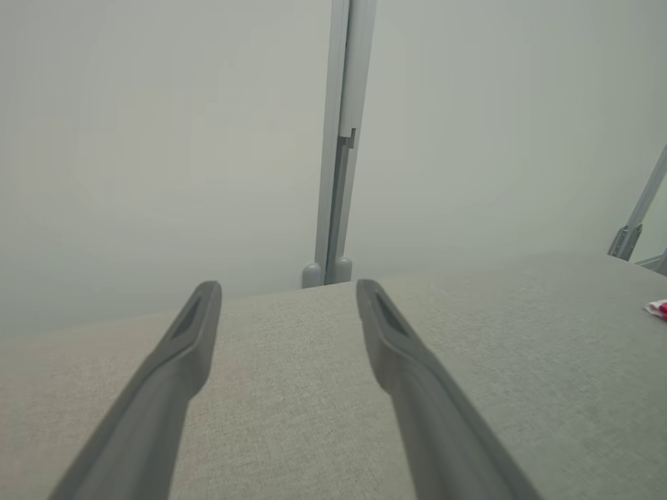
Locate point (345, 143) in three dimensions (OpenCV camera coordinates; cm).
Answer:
(2.1, -19.4, 63.8)

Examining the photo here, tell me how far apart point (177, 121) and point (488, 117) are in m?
0.597

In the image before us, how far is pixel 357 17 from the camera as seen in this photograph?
55.1cm

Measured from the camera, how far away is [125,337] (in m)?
0.291

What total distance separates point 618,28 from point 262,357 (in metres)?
0.991

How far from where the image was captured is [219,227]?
584mm

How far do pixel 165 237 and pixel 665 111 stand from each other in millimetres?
1272

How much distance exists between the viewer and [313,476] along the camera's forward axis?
19.1 cm

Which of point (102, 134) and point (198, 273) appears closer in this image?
point (102, 134)

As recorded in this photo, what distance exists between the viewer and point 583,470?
0.214 m

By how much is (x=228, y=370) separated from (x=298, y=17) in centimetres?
50.3

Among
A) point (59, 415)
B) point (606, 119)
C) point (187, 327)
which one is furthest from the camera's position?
point (606, 119)

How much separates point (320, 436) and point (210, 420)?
7.4cm

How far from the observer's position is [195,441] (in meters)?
0.201

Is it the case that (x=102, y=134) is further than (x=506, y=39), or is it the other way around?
(x=506, y=39)

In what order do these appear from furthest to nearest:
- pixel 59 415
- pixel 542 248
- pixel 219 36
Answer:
pixel 542 248 → pixel 219 36 → pixel 59 415

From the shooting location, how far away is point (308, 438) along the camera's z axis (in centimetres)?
21.2

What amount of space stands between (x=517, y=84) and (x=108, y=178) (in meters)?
0.775

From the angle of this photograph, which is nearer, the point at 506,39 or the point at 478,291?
the point at 478,291

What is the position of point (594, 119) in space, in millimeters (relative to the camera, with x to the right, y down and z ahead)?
(610, -307, 861)

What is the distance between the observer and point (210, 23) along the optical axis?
45.8 centimetres

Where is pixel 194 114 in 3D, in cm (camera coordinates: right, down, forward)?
(-20.6, -20.1, 49.4)

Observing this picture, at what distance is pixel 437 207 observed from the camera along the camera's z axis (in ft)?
2.589
